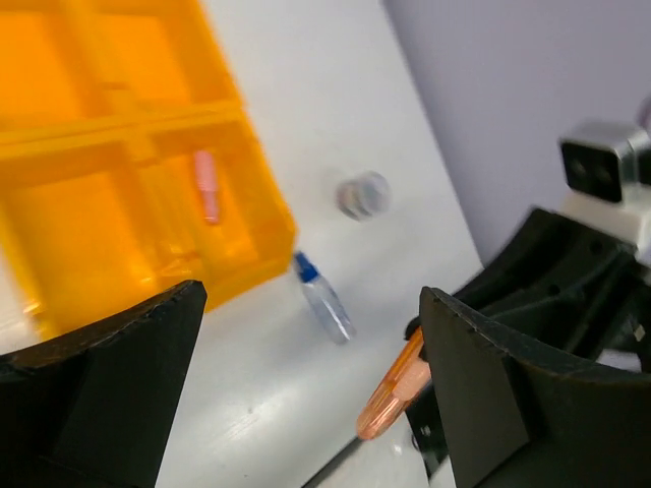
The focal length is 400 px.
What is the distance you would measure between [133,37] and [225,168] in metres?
0.171

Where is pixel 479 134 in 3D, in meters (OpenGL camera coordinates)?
(0.293, 0.215, -0.756)

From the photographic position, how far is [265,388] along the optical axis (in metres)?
0.449

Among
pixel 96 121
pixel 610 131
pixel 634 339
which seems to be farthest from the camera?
pixel 96 121

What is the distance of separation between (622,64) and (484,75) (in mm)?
205

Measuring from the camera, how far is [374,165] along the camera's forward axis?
0.645m

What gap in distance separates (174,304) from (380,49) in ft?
2.392

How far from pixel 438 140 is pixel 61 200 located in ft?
2.230

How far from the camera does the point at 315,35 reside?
62.5 cm

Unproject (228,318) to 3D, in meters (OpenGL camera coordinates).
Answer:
(-0.107, -0.078, -0.438)

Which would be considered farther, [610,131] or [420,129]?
[420,129]

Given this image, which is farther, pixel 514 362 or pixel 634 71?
pixel 634 71

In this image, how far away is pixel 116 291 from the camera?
373 millimetres

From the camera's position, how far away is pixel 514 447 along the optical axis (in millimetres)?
75

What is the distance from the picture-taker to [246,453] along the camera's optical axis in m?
0.419

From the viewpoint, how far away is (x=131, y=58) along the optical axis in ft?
1.406

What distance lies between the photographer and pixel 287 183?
52.8 cm

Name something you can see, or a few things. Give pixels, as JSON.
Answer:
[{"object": "little clear-grey roll", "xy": [363, 194]}]
